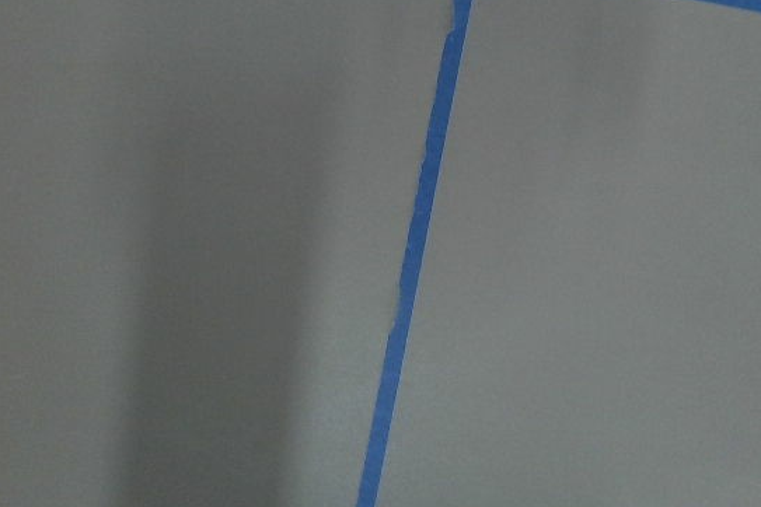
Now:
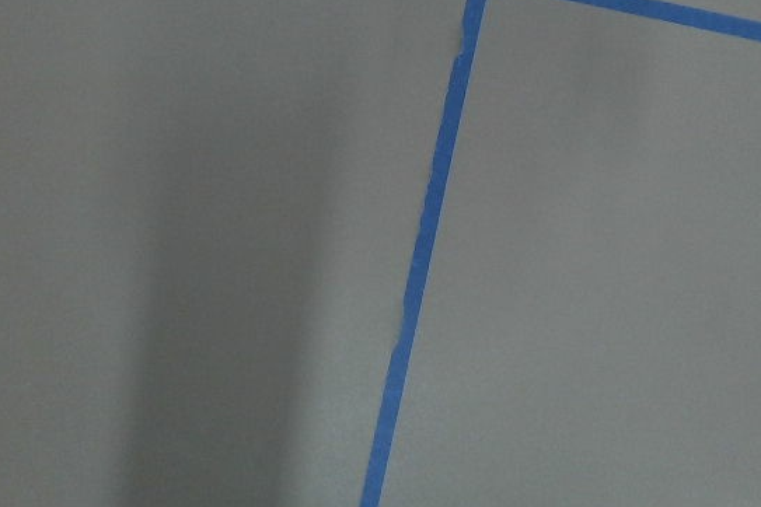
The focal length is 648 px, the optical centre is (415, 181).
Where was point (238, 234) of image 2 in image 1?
[231, 219]
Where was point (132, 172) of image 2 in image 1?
[121, 159]
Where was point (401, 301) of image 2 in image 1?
[397, 284]
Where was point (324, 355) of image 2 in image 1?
[320, 339]
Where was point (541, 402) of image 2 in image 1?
[540, 382]
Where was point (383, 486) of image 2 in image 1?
[383, 468]
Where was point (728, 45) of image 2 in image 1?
[725, 16]
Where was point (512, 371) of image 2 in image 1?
[510, 352]
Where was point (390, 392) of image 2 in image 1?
[388, 375]
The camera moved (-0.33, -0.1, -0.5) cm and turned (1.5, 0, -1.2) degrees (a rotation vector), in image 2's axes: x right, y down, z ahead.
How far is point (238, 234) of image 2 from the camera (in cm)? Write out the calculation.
Match in image 1: (231, 219)
Lens distortion: small
Without the rotation = (231, 219) rotated by (-1.5, 0, 1.2) degrees = (230, 232)
Parallax in x = 230 - 238 = -8 px, too small to triangulate
Depth ≈ 34.1 cm
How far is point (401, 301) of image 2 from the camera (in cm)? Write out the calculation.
Match in image 1: (397, 284)
Lens distortion: small
Without the rotation = (397, 284) rotated by (-1.5, 0, 1.2) degrees = (395, 301)
Parallax in x = 395 - 401 = -6 px, too small to triangulate
Depth ≈ 34.3 cm
